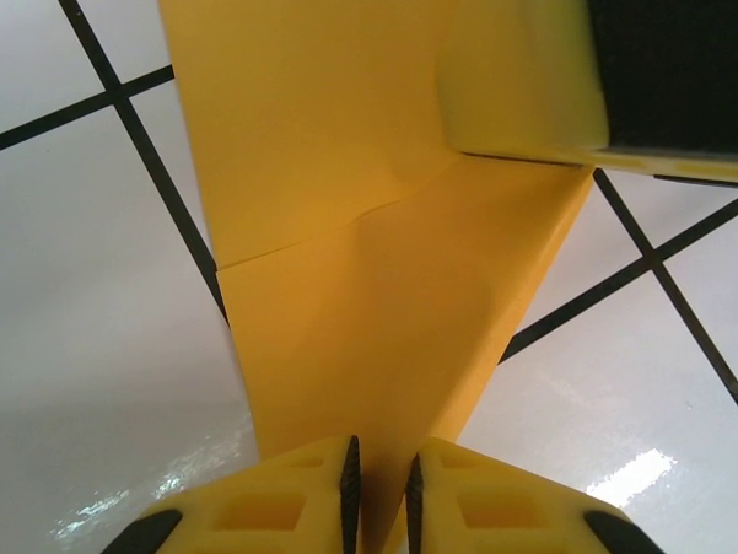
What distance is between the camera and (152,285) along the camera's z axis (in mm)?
111

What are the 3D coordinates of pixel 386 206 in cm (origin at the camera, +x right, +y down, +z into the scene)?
(0.4, -1.7, 11.6)

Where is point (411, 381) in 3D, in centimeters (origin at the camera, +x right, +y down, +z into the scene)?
(0.9, 2.2, 10.4)

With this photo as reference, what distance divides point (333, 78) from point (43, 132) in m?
0.070

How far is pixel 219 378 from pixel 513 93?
8.4 cm

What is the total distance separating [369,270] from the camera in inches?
4.35

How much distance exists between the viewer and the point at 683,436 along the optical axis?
11.7 cm

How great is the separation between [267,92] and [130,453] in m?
0.088

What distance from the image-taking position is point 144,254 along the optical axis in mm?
112

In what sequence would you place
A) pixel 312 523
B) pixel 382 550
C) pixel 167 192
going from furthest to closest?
1. pixel 167 192
2. pixel 382 550
3. pixel 312 523

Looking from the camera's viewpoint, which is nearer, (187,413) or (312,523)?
(312,523)

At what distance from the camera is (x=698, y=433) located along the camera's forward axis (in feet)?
0.386

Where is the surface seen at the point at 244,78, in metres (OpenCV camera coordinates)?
(-0.031, -0.049, 0.120)

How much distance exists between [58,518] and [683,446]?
143 mm

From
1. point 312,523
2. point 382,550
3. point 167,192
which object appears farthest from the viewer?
point 167,192

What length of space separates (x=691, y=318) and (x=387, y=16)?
111mm

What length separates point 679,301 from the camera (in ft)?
0.407

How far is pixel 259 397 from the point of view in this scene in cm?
10.7

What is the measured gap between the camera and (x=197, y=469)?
0.105 meters

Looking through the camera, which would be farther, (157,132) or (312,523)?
(157,132)

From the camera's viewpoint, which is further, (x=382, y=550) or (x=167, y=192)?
(x=167, y=192)

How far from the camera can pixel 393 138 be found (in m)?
0.118

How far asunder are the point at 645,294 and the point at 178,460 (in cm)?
11.9
